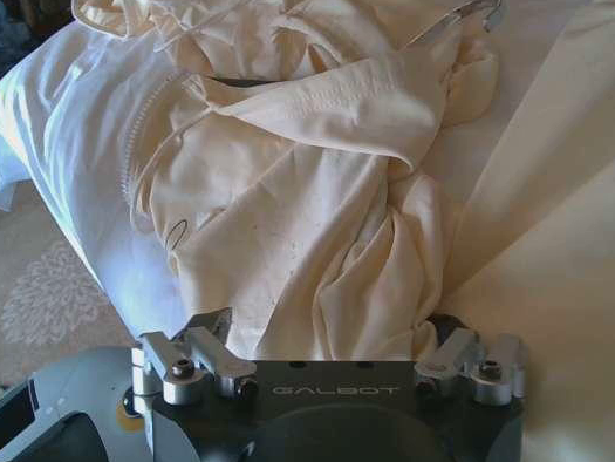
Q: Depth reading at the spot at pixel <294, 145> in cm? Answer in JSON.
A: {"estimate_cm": 29.2}
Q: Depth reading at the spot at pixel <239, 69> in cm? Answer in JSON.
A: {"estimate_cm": 40.7}
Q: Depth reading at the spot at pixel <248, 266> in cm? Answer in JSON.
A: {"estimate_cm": 27.1}
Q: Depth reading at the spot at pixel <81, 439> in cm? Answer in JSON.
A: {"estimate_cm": 65.9}
